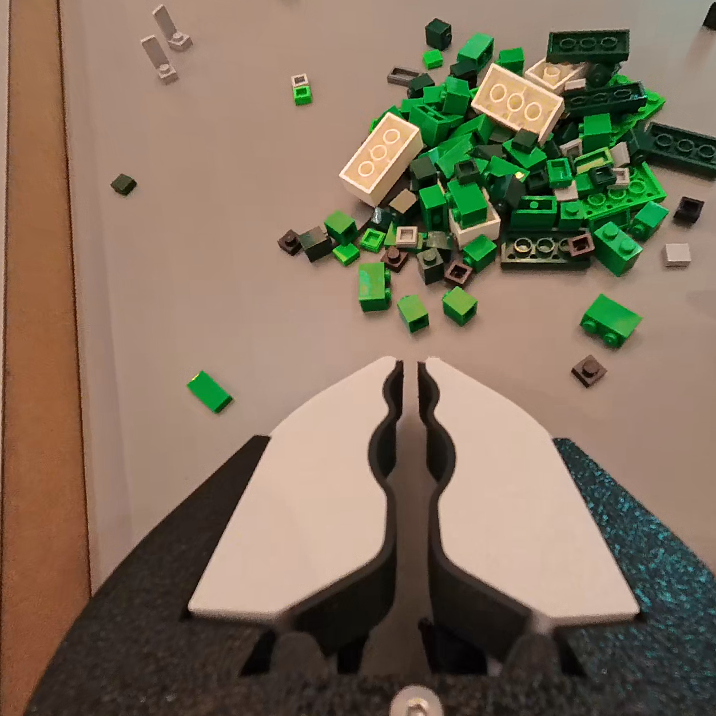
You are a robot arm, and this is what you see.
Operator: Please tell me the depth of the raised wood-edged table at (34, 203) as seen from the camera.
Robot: about 20.8 centimetres
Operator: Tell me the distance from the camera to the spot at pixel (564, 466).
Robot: about 8.3 centimetres
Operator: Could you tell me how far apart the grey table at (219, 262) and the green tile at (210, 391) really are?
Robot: about 5.9 centimetres
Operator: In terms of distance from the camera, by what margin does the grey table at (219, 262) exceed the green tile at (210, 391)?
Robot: about 3.0 centimetres
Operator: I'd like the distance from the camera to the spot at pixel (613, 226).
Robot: about 15.8 centimetres
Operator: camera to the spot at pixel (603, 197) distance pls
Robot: about 17.0 centimetres
